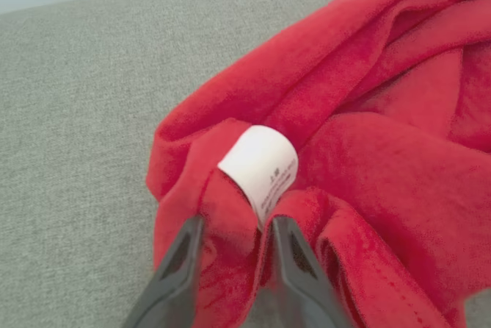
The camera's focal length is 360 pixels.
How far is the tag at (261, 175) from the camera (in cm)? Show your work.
True span ≈ 2.1 cm
Edge pixels: (229, 150), (283, 193)
Span in the image = √((283 - 229)² + (193 - 150)²) = 69 px
Depth = focal length · true span / span in the image = 360 · 2.1 / 69 = 11.0 cm
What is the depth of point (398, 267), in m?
0.095
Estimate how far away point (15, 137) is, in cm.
17.5
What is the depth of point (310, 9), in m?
0.217
